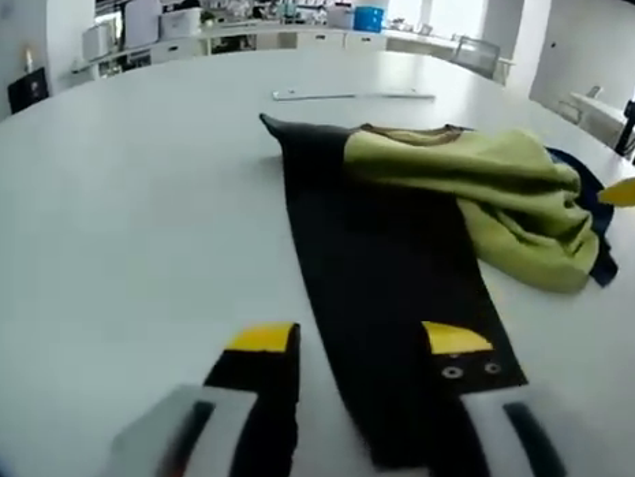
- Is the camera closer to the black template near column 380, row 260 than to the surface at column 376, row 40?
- Yep.
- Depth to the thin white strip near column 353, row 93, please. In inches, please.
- 16.8 in.
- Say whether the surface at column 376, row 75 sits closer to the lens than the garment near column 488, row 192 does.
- Nope.
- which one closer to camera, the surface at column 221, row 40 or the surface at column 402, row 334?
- The nearer one is the surface at column 402, row 334.
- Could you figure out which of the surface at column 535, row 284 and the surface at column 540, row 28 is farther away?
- The surface at column 540, row 28.
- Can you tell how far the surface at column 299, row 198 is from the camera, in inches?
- About 8.4 in.
